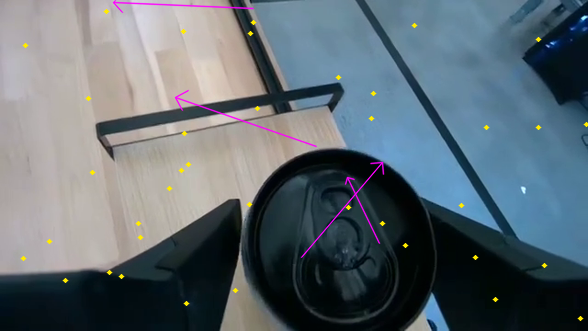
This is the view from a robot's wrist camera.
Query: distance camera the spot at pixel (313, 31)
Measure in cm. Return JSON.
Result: {"result_cm": 191.1}
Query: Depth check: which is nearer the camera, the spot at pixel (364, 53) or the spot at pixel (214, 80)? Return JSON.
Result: {"result": "spot at pixel (214, 80)"}
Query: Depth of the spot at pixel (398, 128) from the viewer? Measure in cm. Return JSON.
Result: {"result_cm": 172.8}
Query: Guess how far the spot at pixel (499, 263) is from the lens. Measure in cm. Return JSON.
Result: {"result_cm": 6.3}
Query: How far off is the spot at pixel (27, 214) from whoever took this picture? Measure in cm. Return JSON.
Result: {"result_cm": 32.9}
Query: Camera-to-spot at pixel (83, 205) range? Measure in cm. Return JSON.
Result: {"result_cm": 34.6}
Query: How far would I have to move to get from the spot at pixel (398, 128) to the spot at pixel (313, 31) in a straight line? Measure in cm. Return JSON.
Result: {"result_cm": 82.5}
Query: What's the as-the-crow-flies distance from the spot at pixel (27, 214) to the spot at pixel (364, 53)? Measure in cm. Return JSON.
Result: {"result_cm": 195.0}
